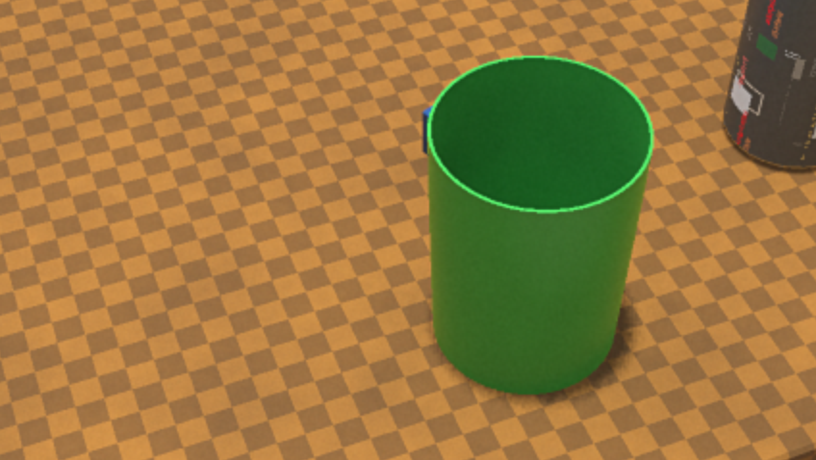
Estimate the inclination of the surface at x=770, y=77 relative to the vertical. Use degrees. 0
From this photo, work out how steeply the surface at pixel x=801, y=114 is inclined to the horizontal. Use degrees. 90
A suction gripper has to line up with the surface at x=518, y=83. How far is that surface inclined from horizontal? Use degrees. 89
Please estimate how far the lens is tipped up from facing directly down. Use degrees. 42
